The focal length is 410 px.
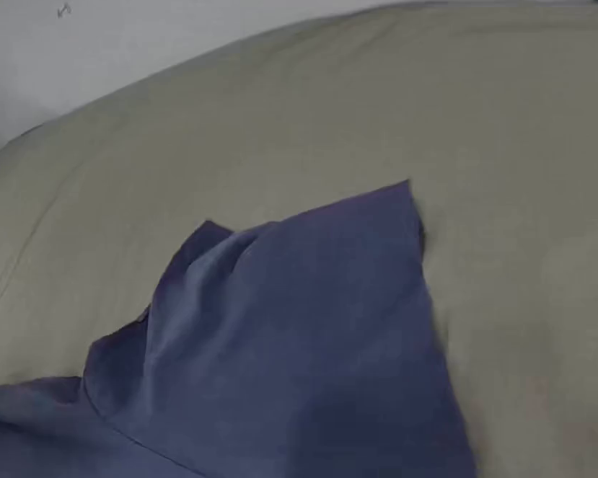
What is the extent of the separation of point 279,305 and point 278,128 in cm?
21.7

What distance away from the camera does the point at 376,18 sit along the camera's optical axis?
23.31 inches

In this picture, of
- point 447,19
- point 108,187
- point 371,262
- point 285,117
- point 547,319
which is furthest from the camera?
point 447,19

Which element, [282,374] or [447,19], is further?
[447,19]

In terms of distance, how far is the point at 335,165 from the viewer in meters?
0.293

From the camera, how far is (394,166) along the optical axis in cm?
26.9

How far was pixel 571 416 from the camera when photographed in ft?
0.396

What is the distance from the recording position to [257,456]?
0.153m

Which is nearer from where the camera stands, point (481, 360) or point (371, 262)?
point (481, 360)

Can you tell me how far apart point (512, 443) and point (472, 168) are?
0.569 ft

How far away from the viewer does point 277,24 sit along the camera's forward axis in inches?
33.67

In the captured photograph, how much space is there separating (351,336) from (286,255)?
0.060m

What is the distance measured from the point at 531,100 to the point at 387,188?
16.0cm

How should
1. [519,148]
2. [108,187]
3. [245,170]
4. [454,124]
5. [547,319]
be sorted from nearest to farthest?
[547,319]
[519,148]
[454,124]
[245,170]
[108,187]

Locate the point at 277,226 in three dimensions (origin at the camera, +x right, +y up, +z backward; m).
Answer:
(-0.013, 0.008, -0.238)

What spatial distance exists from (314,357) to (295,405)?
0.023 m

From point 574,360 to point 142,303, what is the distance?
9.97 inches

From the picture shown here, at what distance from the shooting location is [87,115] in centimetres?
84.7

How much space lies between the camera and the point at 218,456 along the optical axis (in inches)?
6.25

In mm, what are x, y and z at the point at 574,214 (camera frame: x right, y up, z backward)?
(146, 20, -188)

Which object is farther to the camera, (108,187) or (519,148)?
(108,187)

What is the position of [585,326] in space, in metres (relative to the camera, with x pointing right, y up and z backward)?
(0.122, -0.034, -0.143)

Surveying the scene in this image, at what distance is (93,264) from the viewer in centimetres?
33.1
